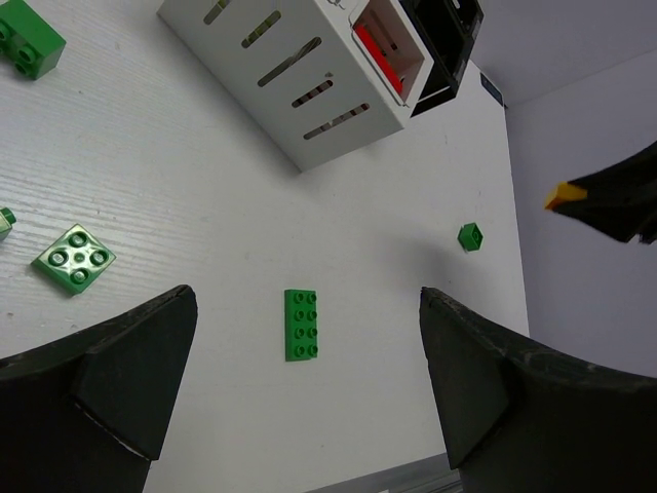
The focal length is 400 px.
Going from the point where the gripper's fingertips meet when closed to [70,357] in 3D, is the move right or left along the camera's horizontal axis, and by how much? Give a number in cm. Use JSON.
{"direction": "left", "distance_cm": 4.5}

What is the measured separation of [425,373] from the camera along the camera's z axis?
514 millimetres

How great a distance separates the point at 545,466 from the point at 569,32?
2.955ft

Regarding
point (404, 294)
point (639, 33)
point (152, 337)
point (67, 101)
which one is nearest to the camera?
point (152, 337)

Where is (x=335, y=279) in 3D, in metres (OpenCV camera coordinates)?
(0.015, 0.031, 0.428)

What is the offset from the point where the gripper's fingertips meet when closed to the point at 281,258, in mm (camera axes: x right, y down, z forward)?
(-32, -9, 233)

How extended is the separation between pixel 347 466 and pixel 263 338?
0.538 ft

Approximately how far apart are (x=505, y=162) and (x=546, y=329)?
0.350 m

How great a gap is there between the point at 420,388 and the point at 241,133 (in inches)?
14.46

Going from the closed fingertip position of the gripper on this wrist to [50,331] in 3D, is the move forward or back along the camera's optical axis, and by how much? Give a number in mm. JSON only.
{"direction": "forward", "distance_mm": 97}

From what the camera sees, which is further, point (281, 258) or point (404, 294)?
point (404, 294)

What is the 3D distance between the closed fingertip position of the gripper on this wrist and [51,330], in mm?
192

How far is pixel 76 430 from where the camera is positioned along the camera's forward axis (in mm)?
78

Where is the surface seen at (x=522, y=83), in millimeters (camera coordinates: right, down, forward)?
(440, -364, 872)

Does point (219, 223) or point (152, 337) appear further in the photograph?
point (219, 223)

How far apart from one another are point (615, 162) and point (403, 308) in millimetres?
593

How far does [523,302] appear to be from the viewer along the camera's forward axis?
0.774 metres

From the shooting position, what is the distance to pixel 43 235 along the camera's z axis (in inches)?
9.94

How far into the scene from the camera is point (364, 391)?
43.2cm

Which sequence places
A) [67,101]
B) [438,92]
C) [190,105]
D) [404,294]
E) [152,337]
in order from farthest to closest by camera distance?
[404,294] > [438,92] > [190,105] > [67,101] > [152,337]

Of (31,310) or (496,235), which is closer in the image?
(31,310)

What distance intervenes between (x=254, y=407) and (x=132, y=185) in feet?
0.662

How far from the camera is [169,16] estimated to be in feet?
1.078

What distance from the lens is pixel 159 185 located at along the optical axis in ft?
1.019

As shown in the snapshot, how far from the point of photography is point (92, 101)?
286mm

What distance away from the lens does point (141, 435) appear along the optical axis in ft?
0.344

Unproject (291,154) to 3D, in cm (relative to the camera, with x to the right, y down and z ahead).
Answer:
(-3.0, -9.6, 40.3)
